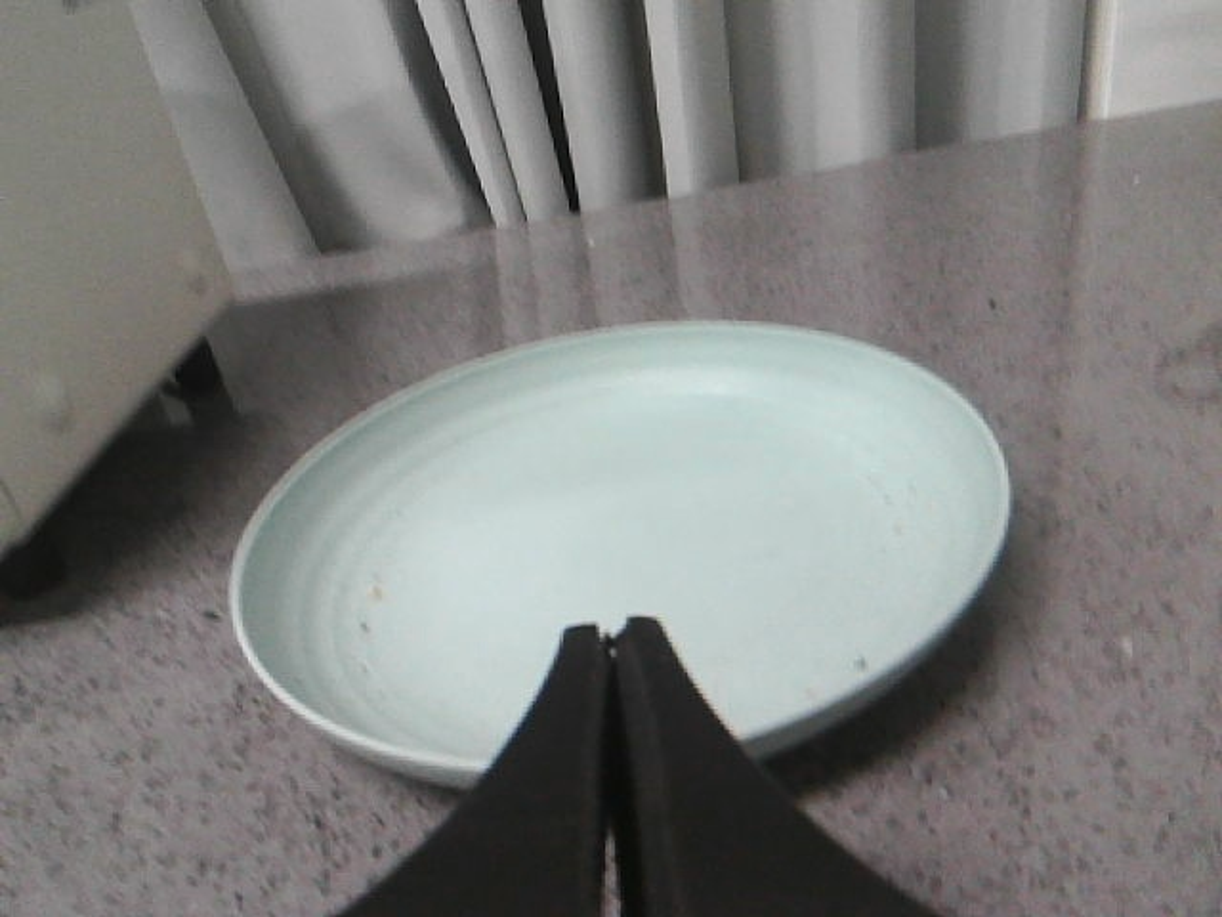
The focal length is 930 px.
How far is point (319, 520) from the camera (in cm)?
28.0
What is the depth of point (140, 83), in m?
0.369
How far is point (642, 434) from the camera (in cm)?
31.9
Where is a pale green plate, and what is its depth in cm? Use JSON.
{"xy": [778, 491], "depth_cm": 28.0}
